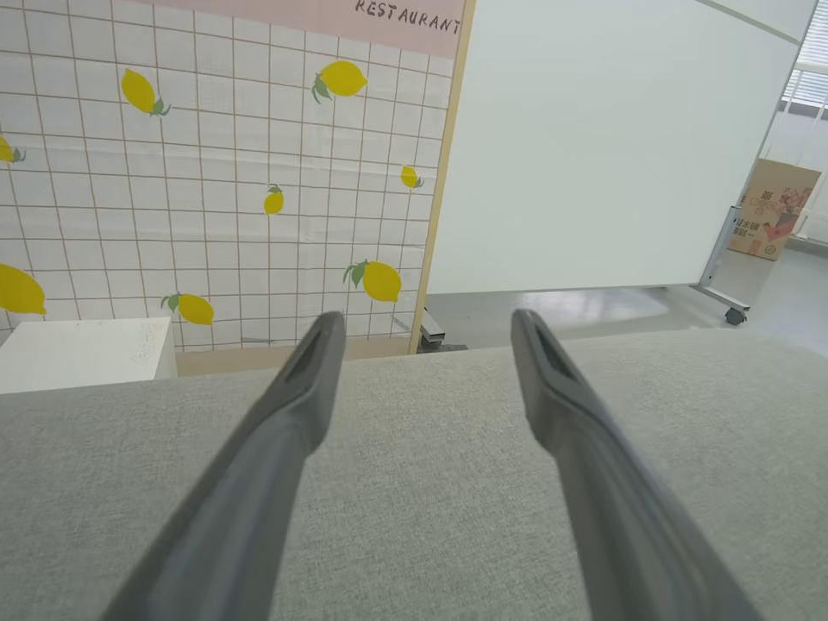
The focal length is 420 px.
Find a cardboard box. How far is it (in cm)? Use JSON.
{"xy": [774, 208], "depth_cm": 203.9}
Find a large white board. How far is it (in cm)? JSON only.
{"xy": [601, 146], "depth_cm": 110.3}
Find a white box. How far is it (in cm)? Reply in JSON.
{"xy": [67, 353], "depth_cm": 60.4}
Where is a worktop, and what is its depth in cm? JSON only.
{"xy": [419, 518], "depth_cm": 19.5}
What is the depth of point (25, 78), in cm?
51.9
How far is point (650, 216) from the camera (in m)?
1.28
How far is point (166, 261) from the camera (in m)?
0.69
